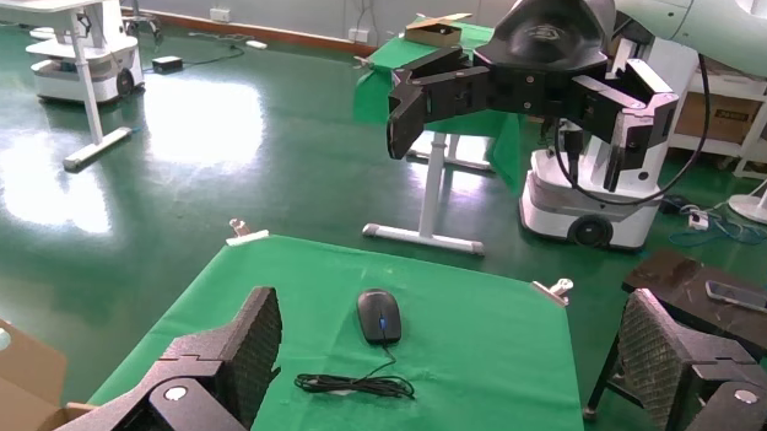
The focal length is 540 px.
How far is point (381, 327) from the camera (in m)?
0.751
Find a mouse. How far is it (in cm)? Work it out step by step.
Pixel: (379, 307)
Edge pixels: (359, 320), (399, 313)
Apparent size = sqrt((399 - 359)^2 + (320 - 313)^2) = 41 px
Physical size: about 5.8 cm
Depth = focal length * physical size / apparent size = 540 * 5.8 / 41 = 76.4 cm
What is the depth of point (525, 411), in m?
0.667
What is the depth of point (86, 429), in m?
0.096
